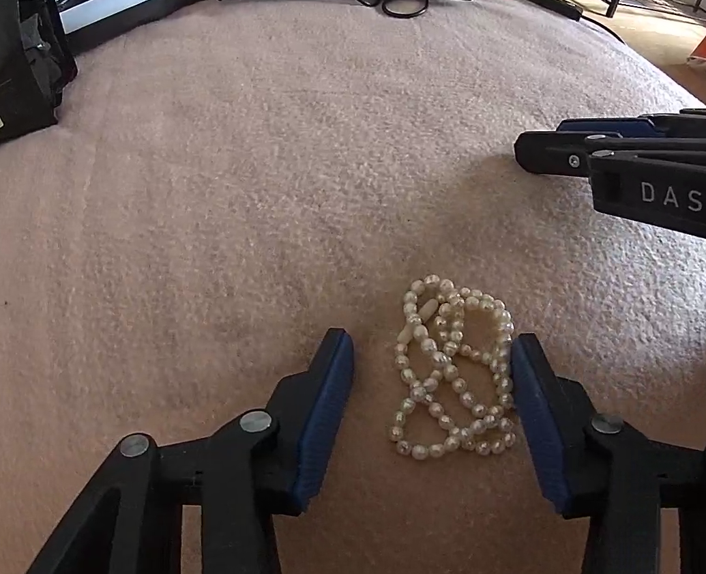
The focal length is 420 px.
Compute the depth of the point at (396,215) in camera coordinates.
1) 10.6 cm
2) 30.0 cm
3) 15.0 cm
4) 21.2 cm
3

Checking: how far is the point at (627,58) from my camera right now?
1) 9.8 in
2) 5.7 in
1

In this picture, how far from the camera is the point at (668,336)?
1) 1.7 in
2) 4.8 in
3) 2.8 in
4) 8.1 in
2

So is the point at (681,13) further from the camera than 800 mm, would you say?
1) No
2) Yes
2

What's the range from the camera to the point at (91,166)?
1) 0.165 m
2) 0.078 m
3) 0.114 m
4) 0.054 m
1

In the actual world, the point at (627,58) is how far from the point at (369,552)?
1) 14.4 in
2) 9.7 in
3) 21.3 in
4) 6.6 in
1

